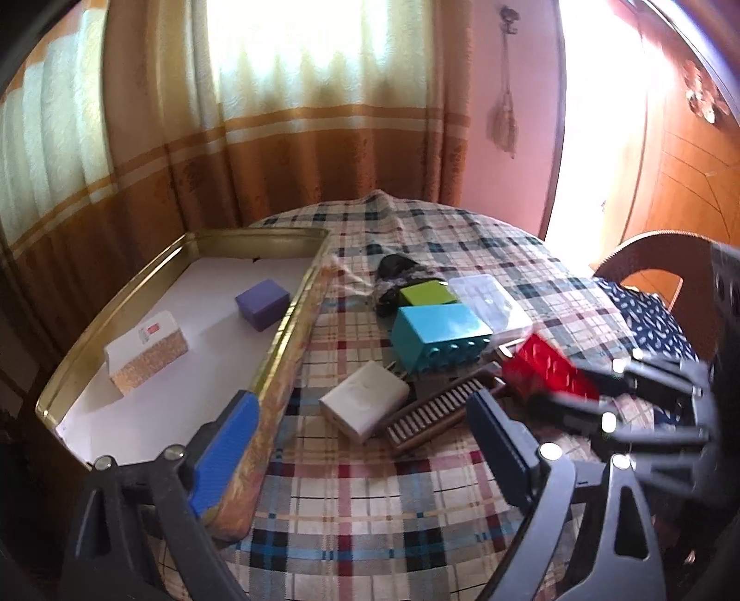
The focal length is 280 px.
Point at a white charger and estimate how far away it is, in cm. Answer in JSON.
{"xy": [366, 407], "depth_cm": 16.3}
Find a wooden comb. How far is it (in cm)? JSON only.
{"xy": [435, 416], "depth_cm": 16.4}
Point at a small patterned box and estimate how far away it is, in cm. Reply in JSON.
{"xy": [146, 352], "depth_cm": 17.7}
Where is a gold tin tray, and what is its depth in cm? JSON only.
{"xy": [287, 333], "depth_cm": 17.4}
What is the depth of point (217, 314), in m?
0.248
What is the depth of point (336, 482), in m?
0.143
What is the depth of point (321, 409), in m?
0.174
